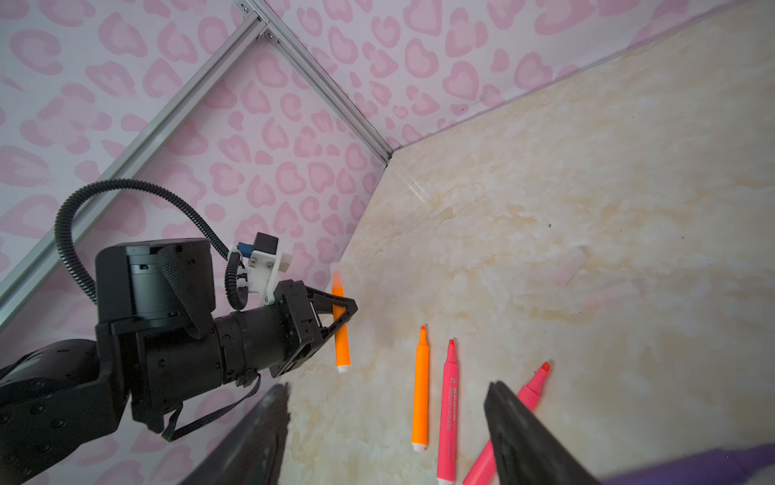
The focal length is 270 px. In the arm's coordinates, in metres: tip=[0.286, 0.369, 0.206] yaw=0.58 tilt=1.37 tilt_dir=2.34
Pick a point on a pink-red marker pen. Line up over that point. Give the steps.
Pink-red marker pen: pixel (448, 430)
Spot straight below the gripper: (571, 478)
Offset right in the image ≈ -0.087 m
Offset up in the image ≈ 0.043 m
Image right, in the arm's axes = (cos(yaw), sin(yaw)) = (cos(0.58), sin(0.58)) = (0.836, 0.548)
Image up, in the arm's axes = (-sin(yaw), cos(yaw)) = (-0.548, 0.836)
Move = offset right × image right + offset up × image up = -0.087 × (0.836, 0.548) + 0.043 × (-0.548, 0.836) = (-0.096, -0.012) m
Goal = tip + move = (0.286, 0.369) + (-0.096, -0.012) = (0.190, 0.357) m
Distance to move = √((-0.096)² + (-0.012)²) = 0.097 m
Lined up already (within 0.02 m)? 0.097 ≥ 0.02, so no
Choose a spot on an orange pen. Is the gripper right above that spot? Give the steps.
Orange pen: pixel (421, 364)
Spot straight below the gripper: (571, 478)
Offset right in the image ≈ -0.109 m
Offset up in the image ≈ 0.109 m
Image right, in the arm's axes = (cos(yaw), sin(yaw)) = (cos(0.58), sin(0.58)) = (0.836, 0.548)
Image up, in the arm's axes = (-sin(yaw), cos(yaw)) = (-0.548, 0.836)
Move = offset right × image right + offset up × image up = -0.109 × (0.836, 0.548) + 0.109 × (-0.548, 0.836) = (-0.151, 0.031) m
Goal = tip + move = (0.286, 0.369) + (-0.151, 0.031) = (0.135, 0.400) m
Distance to move = √((-0.151)² + 0.031²) = 0.154 m
Lined up (within 0.02 m)? 0.154 ≥ 0.02, so no
